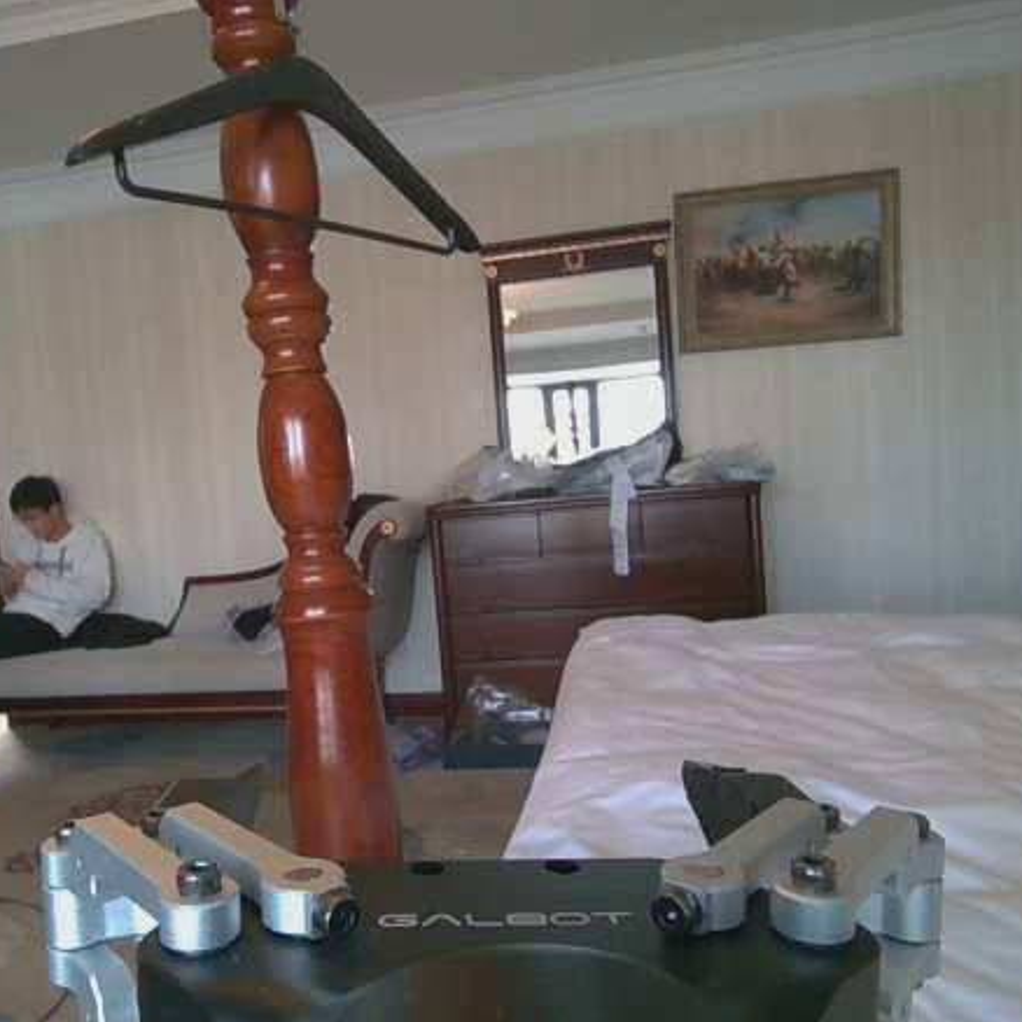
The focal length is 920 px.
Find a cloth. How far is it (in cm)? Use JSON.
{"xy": [66, 582], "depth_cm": 397.6}
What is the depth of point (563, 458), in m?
3.668
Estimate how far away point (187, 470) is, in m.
4.091
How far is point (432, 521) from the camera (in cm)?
338.8
